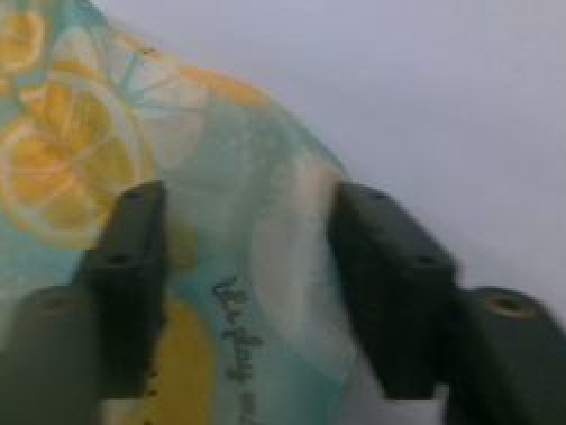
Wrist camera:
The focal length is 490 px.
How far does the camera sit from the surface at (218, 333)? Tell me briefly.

The surface at (218, 333) is at a depth of 8.5 cm.

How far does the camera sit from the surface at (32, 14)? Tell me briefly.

The surface at (32, 14) is at a depth of 11.9 cm.

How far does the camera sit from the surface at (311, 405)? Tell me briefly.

The surface at (311, 405) is at a depth of 8.5 cm.

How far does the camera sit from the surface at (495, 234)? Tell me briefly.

The surface at (495, 234) is at a depth of 12.9 cm.

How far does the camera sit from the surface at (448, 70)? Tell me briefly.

The surface at (448, 70) is at a depth of 15.1 cm.

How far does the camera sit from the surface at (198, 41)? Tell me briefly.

The surface at (198, 41) is at a depth of 14.7 cm.

